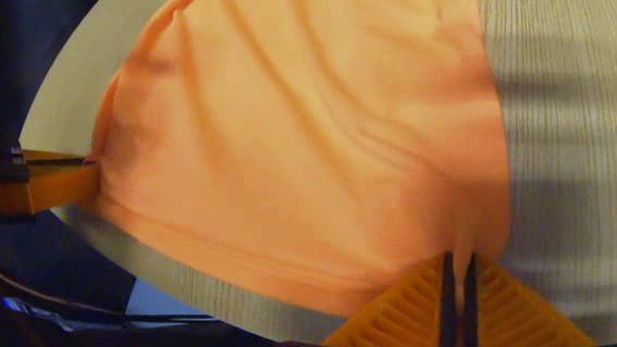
Q1. Camera distance of point (231,7) in cm? Answer in JSON.
A1. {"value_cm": 26.0}

Q2. Tell me the distance between the camera and the shirt located at (322,89). Report lengths in cm. Answer in JSON.
A2. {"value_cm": 18.8}

Q3. Is the camera more than 9 cm away from point (326,139)? Answer in JSON.
A3. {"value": true}

Q4. in the picture how much farther away point (209,189) is than point (476,196)
Report lengths in cm. Answer in JSON.
A4. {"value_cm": 5.9}

Q5. Work out how far point (490,222) is from the camera's viewpoint. Report lengths in cm. Answer in JSON.
A5. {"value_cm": 13.3}

Q6. Say whether point (482,311) is located less than 20 cm from the camera that shot this. Answer in JSON.
A6. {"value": true}

Q7. how far away is point (359,67) from the shirt located at (322,89)
Report lengths in cm. Answer in JSON.
A7. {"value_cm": 2.5}

Q8. How far is point (359,67) from where the picture was taken in cm? Answer in JSON.
A8. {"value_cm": 18.6}

